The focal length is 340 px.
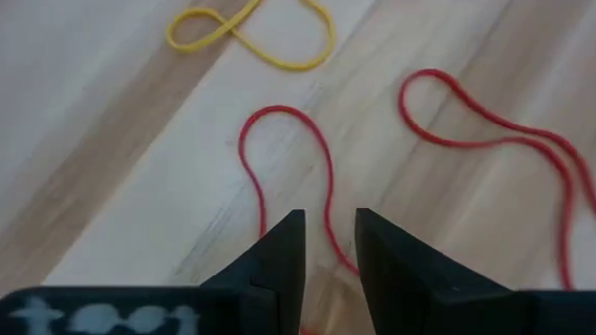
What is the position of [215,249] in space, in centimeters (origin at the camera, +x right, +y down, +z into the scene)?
(-3.6, 3.6, 14.8)

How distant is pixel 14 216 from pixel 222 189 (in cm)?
9.4

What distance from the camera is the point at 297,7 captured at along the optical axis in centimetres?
16.4

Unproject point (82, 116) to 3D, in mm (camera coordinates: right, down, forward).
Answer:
(-100, -24, 157)

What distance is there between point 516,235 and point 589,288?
3.7 cm

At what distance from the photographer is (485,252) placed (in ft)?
0.479

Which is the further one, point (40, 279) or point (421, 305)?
point (40, 279)

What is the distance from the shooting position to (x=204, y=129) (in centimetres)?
15.6

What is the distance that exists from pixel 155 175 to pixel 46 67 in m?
0.076

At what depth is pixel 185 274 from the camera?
0.147m

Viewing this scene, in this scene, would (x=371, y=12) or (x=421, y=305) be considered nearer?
(x=421, y=305)

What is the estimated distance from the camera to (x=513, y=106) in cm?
15.5

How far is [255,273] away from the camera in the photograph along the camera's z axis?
0.065 meters

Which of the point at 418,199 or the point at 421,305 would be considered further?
the point at 418,199

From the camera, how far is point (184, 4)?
0.165m

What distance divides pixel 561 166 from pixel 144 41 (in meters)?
0.202

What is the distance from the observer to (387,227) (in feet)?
0.297
